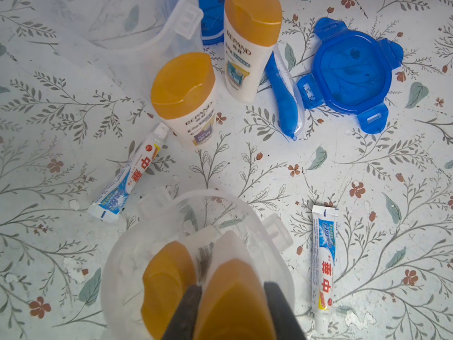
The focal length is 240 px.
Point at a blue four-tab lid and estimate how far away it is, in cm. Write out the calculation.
Position in the image: (349, 78)
Opposite edges: (339, 111), (364, 33)
Size in the image = sqrt((364 - 339)**2 + (111 - 33)**2) = 82 px
Actual size ~ 8.6 cm
Distance from the camera = focal length * actual size / size in the image = 240 * 8.6 / 82 = 25.2 cm
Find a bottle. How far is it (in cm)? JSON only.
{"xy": [252, 19], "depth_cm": 14.4}
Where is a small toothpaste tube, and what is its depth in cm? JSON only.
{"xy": [106, 206], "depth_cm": 22.4}
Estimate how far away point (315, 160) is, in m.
0.25
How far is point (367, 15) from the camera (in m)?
0.27
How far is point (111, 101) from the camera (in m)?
0.25
